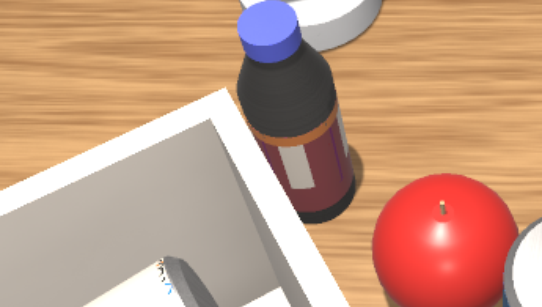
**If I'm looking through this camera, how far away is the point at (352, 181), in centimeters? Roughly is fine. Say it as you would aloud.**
fifty-seven centimetres

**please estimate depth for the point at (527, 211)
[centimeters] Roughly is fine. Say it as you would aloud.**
fifty-five centimetres

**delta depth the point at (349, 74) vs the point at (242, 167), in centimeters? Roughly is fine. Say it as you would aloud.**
twenty-four centimetres

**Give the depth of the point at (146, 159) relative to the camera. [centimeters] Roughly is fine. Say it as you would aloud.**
forty-two centimetres

